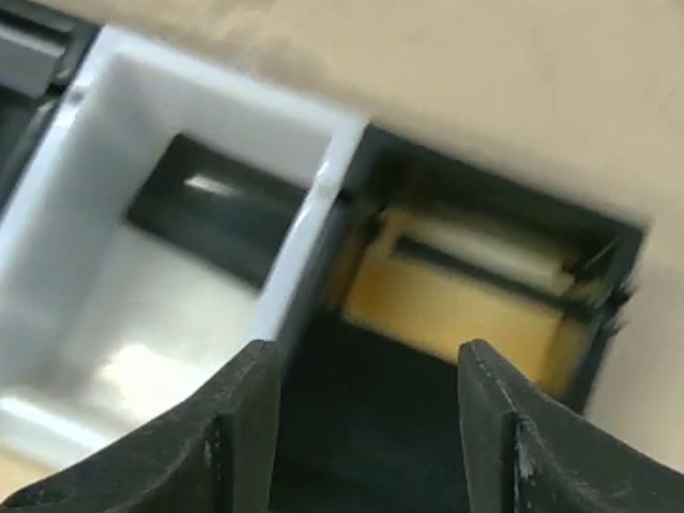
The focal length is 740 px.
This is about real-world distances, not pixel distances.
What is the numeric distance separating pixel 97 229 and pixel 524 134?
0.22 meters

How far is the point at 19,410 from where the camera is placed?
1.035 feet

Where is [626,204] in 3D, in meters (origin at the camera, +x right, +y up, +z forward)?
(0.144, 0.026, 0.368)

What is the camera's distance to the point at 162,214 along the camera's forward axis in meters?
0.37

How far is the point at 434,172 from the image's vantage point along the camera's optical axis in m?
0.30

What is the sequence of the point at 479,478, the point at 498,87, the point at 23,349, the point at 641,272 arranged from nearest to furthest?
1. the point at 479,478
2. the point at 23,349
3. the point at 641,272
4. the point at 498,87

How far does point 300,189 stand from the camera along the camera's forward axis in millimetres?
369

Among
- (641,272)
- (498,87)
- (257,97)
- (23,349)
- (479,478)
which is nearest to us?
(479,478)

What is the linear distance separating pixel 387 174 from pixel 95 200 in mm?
136

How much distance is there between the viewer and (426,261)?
35.8cm

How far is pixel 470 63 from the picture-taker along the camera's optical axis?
39.2 cm

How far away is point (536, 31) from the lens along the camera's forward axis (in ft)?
1.29

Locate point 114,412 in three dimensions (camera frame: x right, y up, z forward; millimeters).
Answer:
(-109, -75, 357)

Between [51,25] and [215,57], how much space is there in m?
0.10

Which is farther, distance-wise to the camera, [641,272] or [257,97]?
[641,272]

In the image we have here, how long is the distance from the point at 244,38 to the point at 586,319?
23.6 centimetres

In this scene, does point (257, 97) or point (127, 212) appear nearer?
point (257, 97)

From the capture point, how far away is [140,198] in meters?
0.38

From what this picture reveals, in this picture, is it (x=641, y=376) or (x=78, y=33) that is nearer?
(x=78, y=33)

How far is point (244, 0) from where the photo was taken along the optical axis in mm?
410

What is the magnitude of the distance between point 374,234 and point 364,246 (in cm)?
1.1

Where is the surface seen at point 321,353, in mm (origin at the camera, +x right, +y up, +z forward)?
(-10, -46, 354)

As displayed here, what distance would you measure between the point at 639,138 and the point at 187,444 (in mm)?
343
